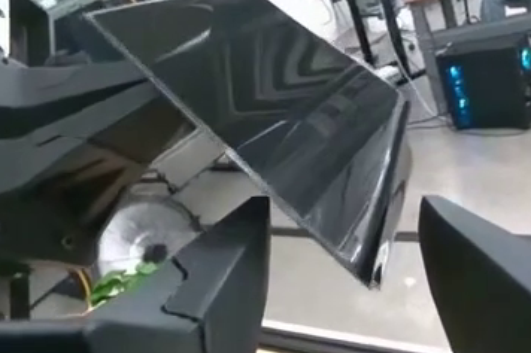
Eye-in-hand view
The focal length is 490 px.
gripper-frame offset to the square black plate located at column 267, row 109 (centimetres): left: 1.9, up: 2.4, forward: 0.0
